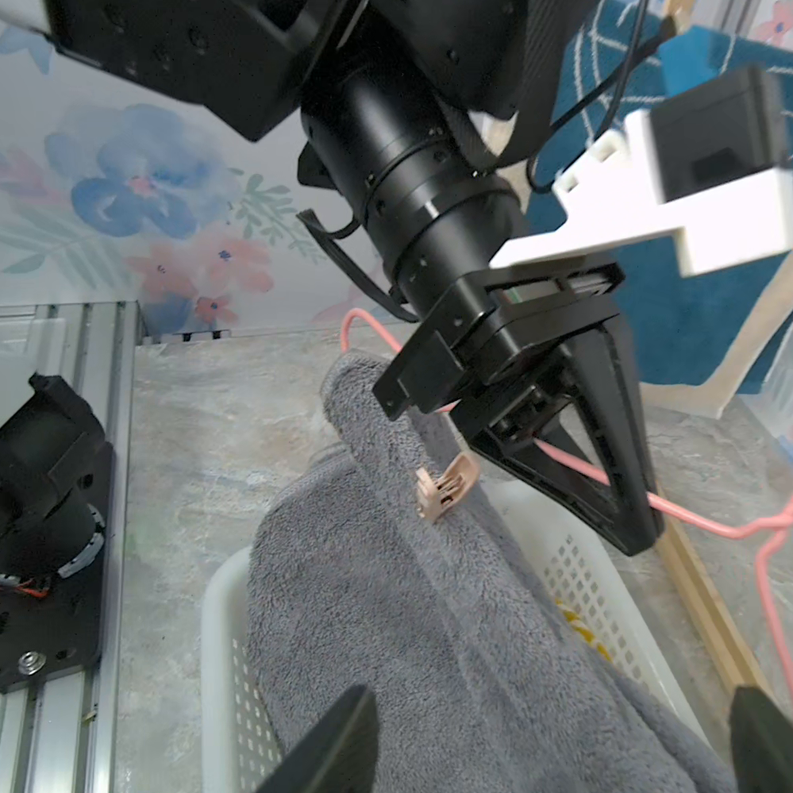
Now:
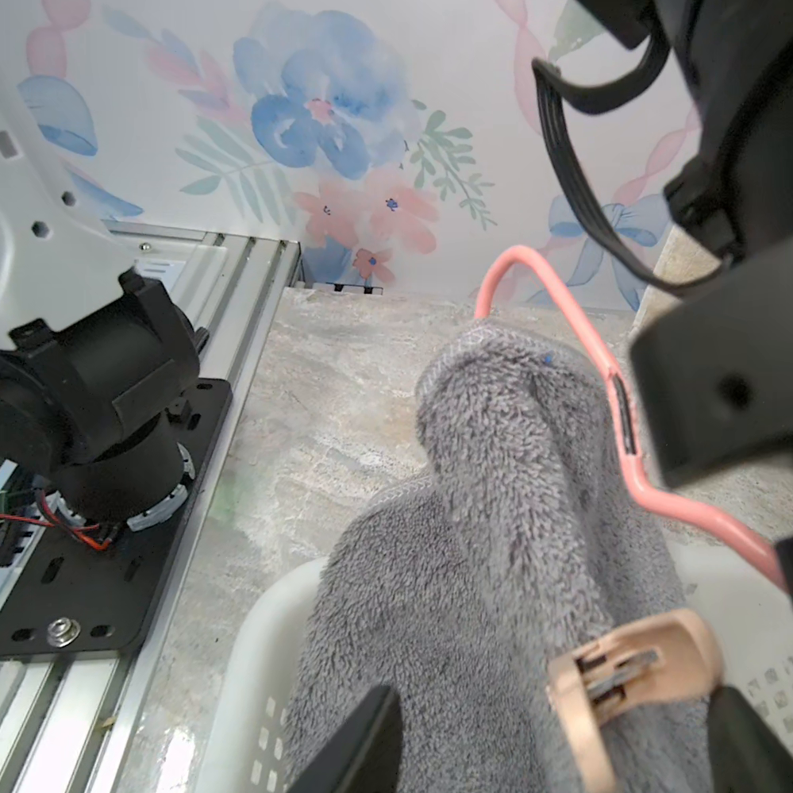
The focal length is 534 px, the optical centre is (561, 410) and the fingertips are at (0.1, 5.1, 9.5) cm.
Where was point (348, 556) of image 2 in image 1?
[267, 538]
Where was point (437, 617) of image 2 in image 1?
[336, 560]
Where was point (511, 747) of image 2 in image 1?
[398, 621]
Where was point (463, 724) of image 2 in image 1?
[365, 616]
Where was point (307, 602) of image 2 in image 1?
[245, 573]
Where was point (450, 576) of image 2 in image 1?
[339, 532]
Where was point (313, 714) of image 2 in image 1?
[265, 638]
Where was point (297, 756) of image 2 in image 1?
[259, 666]
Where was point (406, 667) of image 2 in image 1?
[321, 593]
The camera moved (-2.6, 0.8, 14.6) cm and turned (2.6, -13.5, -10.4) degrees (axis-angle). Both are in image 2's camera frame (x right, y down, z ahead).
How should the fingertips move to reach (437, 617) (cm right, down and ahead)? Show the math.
Same point in image 1: (336, 560)
Lens distortion: small
Corrected for the turn = (336, 560) rotated by (-2.6, 13.5, 10.4) degrees = (447, 545)
Disparity in y = 545 - 617 = -72 px
Pixels from centre = 545 - 410 = 135 px
Depth = (focal length · move down - pixels from centre · move ahead) / disparity = (534 · 0.8 - 135 · 14.6) / (-72) = (427.2 - 1971) / (-72) = -1543.8 / (-72) = 21.4 cm
Right of the camera ≈ -5.0 cm
Down from the camera ≈ 7.7 cm
From the fingertips = (right, down, depth) - fingertips = (-5.0, 7.7, 21.4) - (0.1, 5.1, 9.5) = (-5.1, 2.6, 11.9) cm
Would closing now pinch that exact spot? no
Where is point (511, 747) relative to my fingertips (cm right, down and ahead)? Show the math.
Same point in image 1: (398, 621)
Lens distortion: small
Corrected for the turn = (398, 621) rotated by (-2.6, 13.5, 10.4) degrees = (490, 617)
Disparity in y = 617 - 747 = -130 px
Pixels from centre = 617 - 410 = 207 px
Depth = (focal length · move down - pixels from centre · move ahead) / disparity = (534 · 0.8 - 207 · 14.6) / (-130) = (427.2 - 3022.2) / (-130) = -2595 / (-130) = 20.0 cm
Right of the camera ≈ -1.9 cm
Down from the camera ≈ 11.8 cm
From the fingertips = (right, down, depth) - fingertips = (-1.9, 11.8, 20.0) - (0.1, 5.1, 9.5) = (-2.0, 6.7, 10.5) cm
Would closing now pinch that exact spot? no
